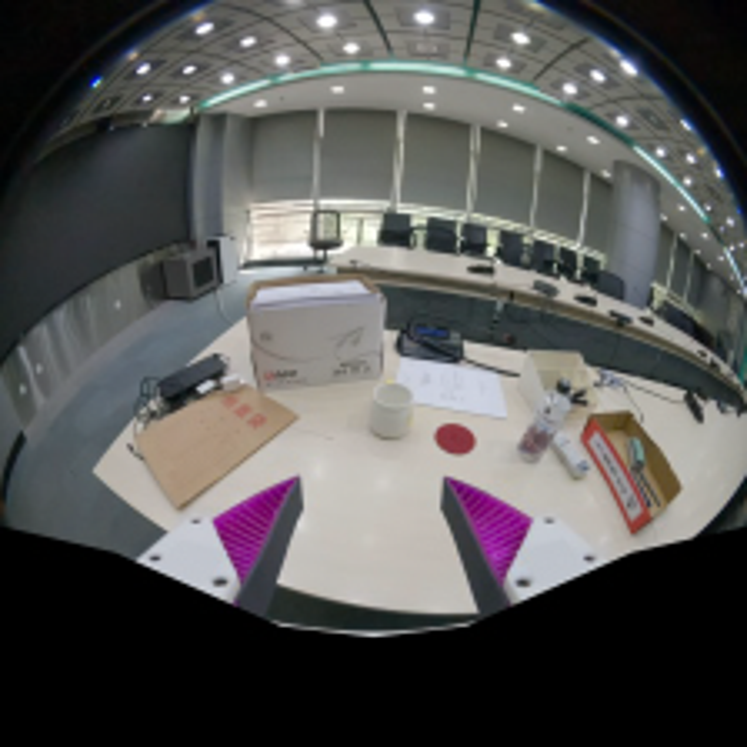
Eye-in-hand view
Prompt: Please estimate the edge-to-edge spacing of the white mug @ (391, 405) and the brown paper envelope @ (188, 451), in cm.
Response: 16.9 cm

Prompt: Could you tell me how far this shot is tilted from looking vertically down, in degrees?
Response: 56 degrees

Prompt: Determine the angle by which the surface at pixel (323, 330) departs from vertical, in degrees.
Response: 0 degrees

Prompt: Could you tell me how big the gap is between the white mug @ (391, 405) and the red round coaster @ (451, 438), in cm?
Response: 6.6 cm

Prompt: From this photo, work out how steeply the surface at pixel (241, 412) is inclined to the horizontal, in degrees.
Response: 1 degree

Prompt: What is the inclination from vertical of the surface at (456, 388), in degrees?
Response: 89 degrees

